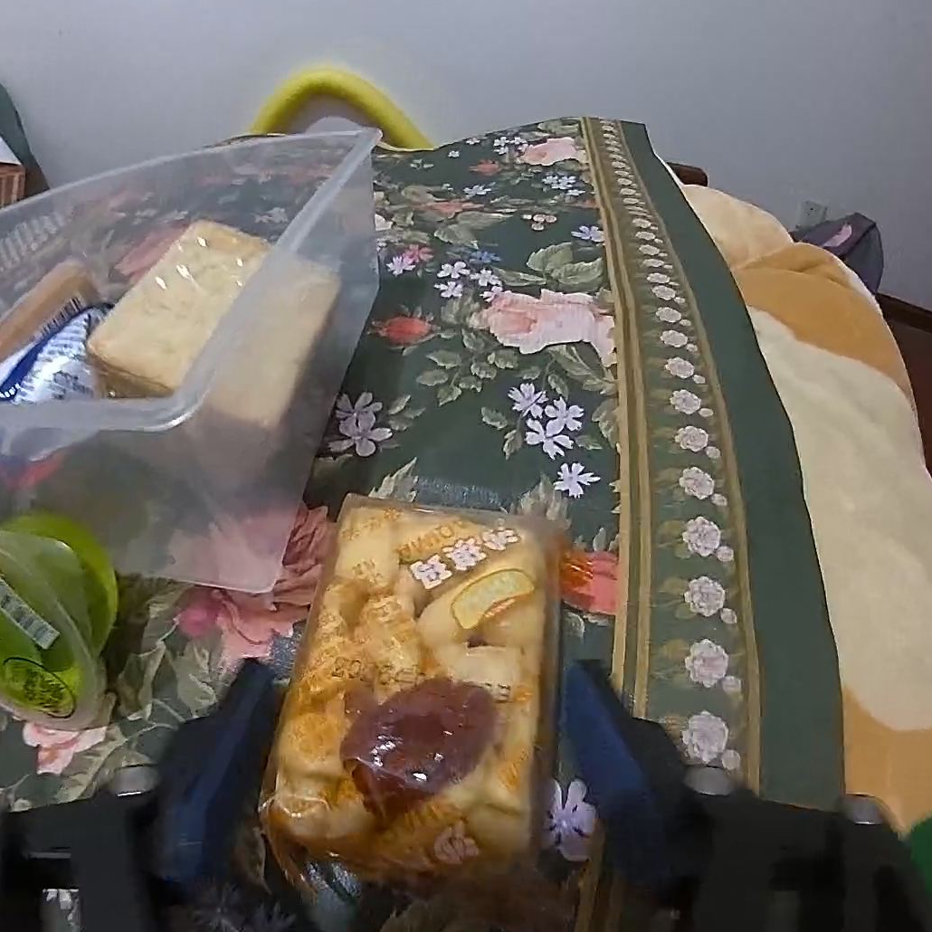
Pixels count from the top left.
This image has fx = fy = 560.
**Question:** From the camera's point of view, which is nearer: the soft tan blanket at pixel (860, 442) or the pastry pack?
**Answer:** pastry pack

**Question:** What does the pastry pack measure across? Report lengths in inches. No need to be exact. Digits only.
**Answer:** 2

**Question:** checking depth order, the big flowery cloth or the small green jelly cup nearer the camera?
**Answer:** small green jelly cup

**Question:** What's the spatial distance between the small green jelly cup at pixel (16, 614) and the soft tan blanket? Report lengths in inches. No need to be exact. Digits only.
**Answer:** 10

